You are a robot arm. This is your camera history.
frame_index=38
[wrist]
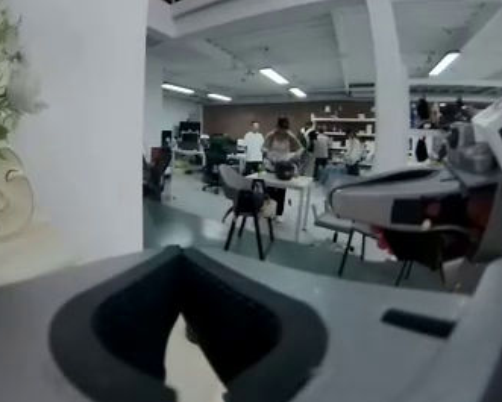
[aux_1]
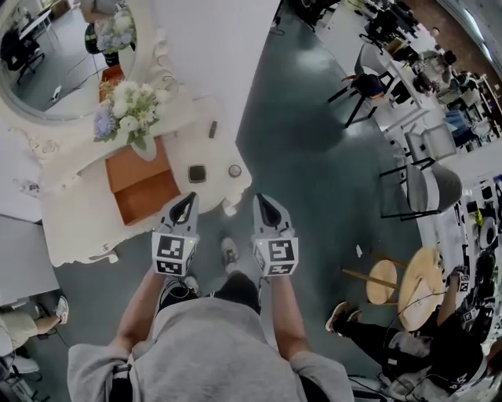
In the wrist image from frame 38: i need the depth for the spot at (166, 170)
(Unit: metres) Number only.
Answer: 3.8
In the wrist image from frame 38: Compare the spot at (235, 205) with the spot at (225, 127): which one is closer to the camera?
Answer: spot at (235, 205)
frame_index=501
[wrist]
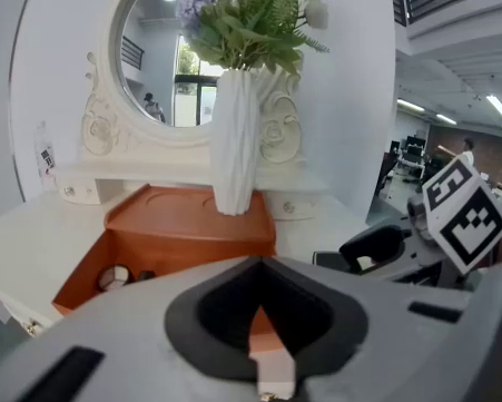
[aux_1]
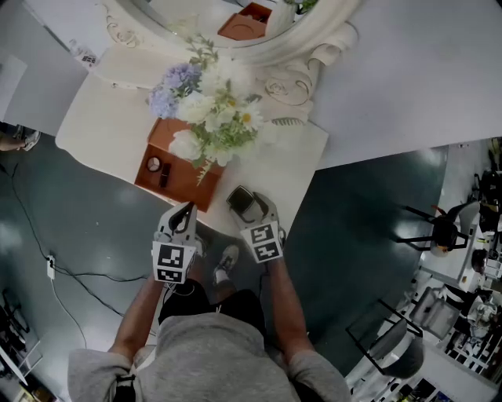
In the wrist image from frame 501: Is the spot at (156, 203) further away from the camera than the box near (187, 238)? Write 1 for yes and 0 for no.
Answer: 1
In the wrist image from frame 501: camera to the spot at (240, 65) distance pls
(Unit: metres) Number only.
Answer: 0.2
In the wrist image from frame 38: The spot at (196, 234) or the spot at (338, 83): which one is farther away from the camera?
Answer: spot at (338, 83)
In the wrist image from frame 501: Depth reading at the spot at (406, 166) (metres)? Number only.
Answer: 3.5
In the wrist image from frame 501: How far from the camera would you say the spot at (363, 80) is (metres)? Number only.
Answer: 0.4
